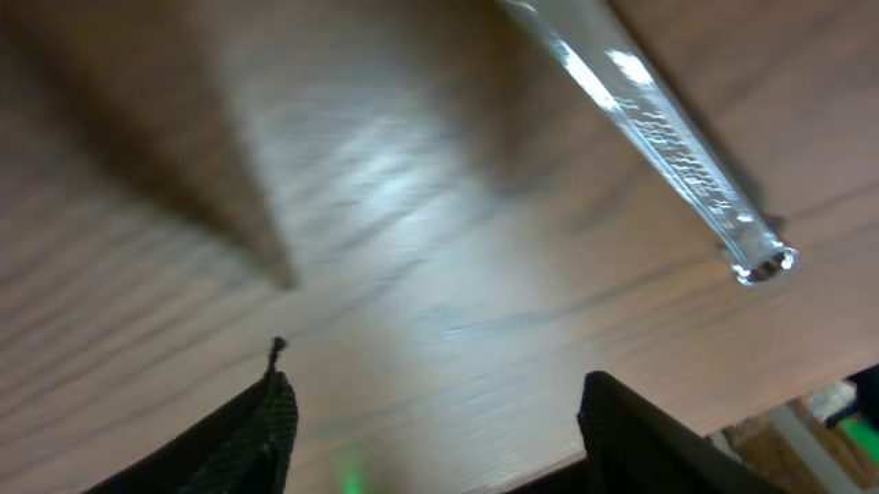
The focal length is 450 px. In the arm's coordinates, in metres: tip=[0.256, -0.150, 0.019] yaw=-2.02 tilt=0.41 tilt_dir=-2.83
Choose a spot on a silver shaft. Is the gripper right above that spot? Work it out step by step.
Silver shaft: pixel (574, 26)
Where the gripper would land: (398, 294)
Error right in the image ~ 0.034 m
Error up in the image ~ 0.066 m
Image right, in the arm's axes = (cos(yaw), sin(yaw)) = (cos(-2.02), sin(-2.02)) = (-0.434, -0.901)
Image up, in the arm's axes = (-sin(yaw), cos(yaw)) = (0.901, -0.434)
Move = error right * image right + error up * image up = 0.034 * (-0.434, -0.901) + 0.066 * (0.901, -0.434) = (0.045, -0.059) m
Goal = tip + move = (0.256, -0.150) + (0.045, -0.059) = (0.301, -0.209) m
Length of the move = sqrt(0.045**2 + (-0.059)**2) = 0.074 m
Lined up (within 0.02 m)? 0.074 >= 0.02, so no
